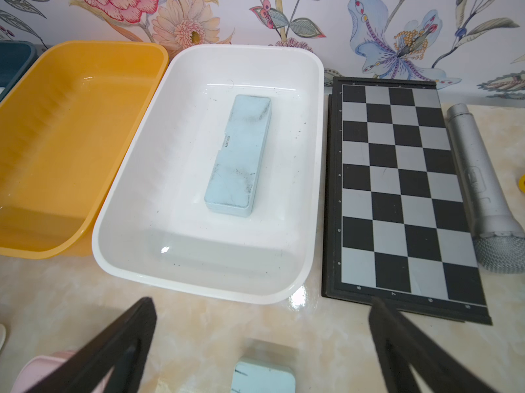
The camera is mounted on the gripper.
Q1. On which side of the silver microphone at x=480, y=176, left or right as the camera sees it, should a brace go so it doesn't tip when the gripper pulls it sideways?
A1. left

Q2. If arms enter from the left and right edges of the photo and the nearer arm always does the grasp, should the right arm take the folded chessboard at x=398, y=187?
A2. yes

